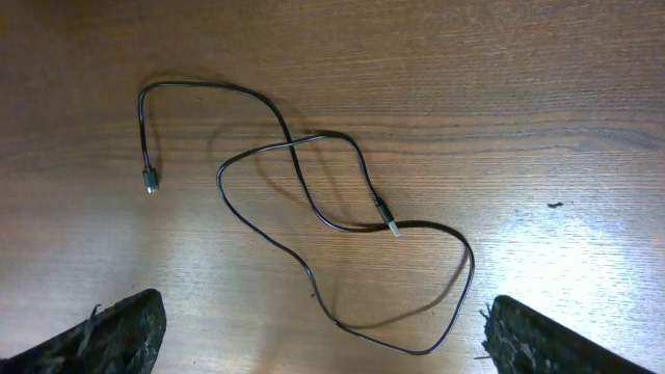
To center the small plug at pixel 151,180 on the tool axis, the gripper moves 165 millimeters left and 52 millimeters down.
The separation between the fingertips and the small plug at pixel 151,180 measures 272 millimeters.
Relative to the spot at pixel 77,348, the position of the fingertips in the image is higher.
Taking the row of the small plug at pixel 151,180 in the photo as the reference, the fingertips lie below it.
